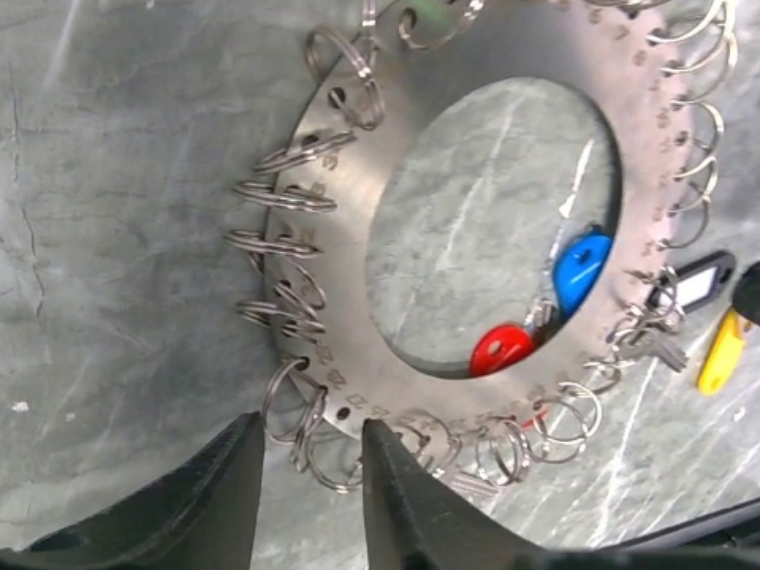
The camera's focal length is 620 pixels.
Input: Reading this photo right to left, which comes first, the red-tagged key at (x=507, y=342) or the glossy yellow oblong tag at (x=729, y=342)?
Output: The glossy yellow oblong tag.
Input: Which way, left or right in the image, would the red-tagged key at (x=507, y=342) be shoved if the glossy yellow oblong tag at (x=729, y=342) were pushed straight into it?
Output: Left.
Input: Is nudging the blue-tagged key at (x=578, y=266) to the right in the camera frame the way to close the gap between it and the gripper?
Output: No.
